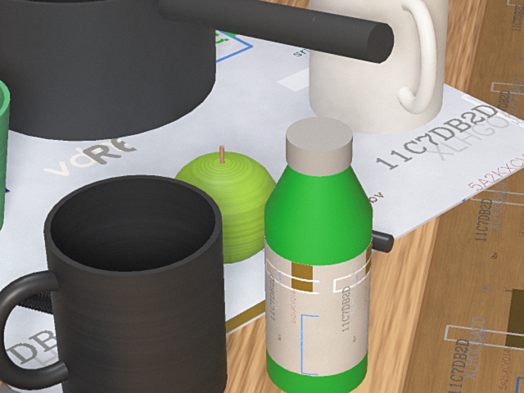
1. Identify the one closer to the camera: the bottle seen at (318, 264) or the mug seen at (390, 82).
bottle
2. Which sits in front relative to the camera, pixel (346, 96) or pixel (85, 300)?
pixel (85, 300)
3. need distance the mug seen at (390, 82) to pixel (257, 315)
I need it in cm. Just the number.
20.3
4. quick q: pixel (257, 315) farther from cam than pixel (434, 365)? Answer yes or no.
no
